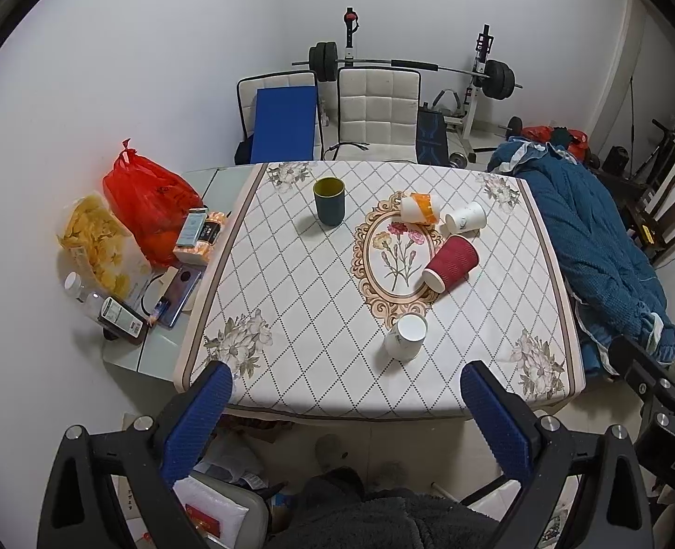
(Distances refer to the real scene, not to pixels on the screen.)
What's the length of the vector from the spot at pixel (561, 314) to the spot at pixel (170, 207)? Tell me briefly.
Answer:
Best guess: 3.4 ft.
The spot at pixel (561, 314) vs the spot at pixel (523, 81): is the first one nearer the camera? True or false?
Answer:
True
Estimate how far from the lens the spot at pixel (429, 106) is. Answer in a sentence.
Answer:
It's roughly 7.1 ft from the lens.
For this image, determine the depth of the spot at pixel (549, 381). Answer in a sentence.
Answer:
Its depth is about 1.5 ft.
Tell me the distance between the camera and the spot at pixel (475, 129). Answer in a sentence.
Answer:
The spot at pixel (475, 129) sits about 7.6 ft away.
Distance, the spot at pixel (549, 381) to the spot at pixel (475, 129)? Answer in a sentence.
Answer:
I get 8.6 ft.
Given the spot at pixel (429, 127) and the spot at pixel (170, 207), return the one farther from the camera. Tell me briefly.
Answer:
The spot at pixel (429, 127), I'd say.
